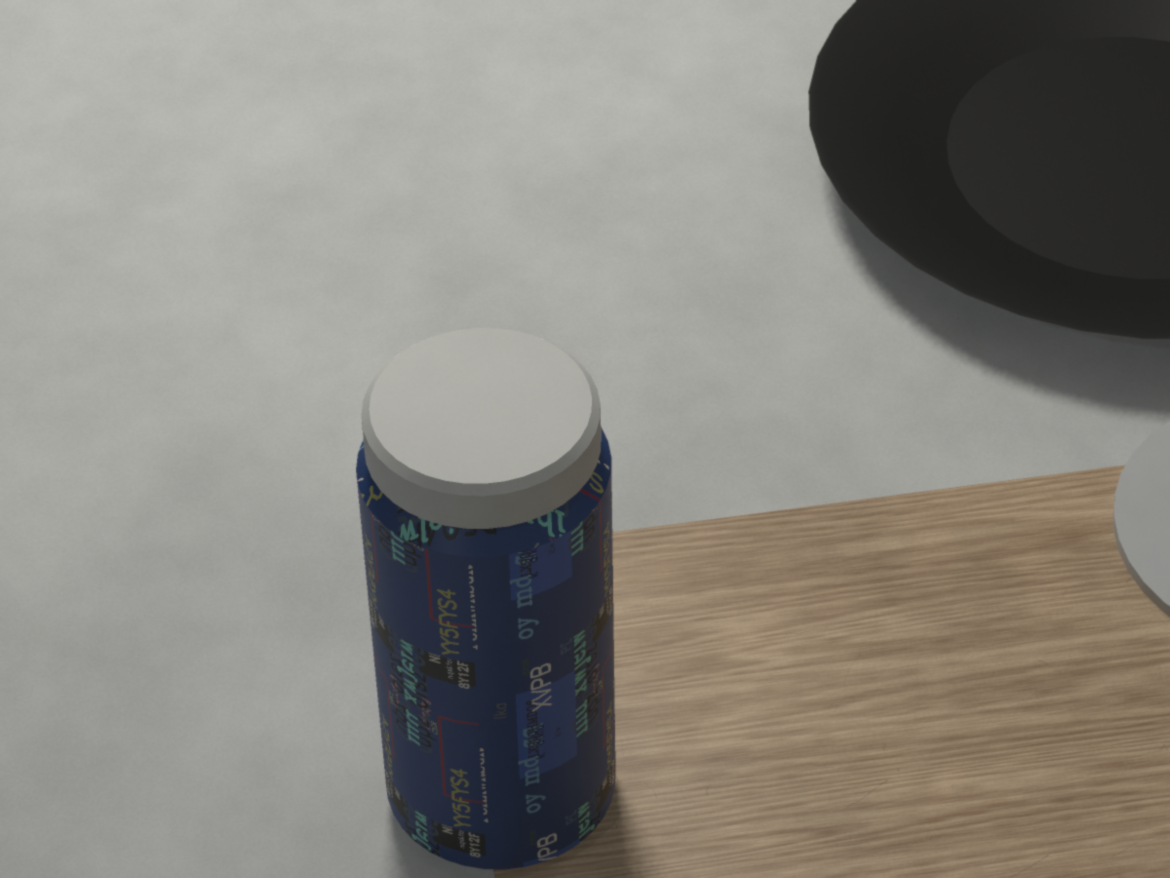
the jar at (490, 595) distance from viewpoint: 741 millimetres
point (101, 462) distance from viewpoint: 934 millimetres
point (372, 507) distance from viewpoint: 743 millimetres
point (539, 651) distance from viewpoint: 759 millimetres
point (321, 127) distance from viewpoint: 1043 millimetres
